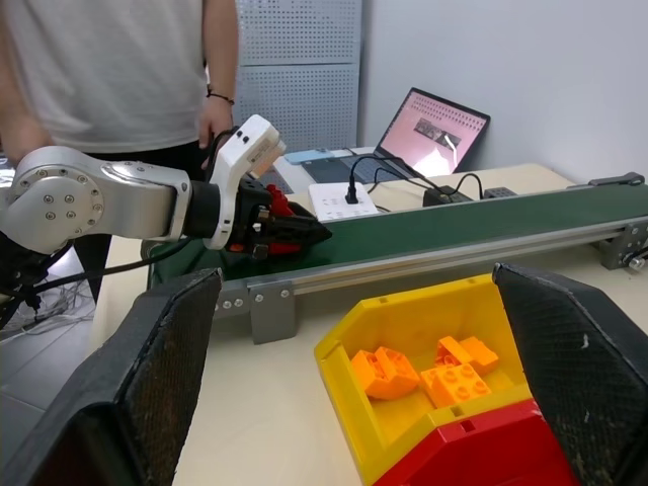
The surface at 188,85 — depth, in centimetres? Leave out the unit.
84.5

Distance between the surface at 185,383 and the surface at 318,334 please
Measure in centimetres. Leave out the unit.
33.4

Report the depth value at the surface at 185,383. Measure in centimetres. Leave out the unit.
7.6

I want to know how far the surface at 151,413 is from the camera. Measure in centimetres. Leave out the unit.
6.3

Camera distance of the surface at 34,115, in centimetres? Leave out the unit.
77.0

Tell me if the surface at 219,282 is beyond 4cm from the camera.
yes

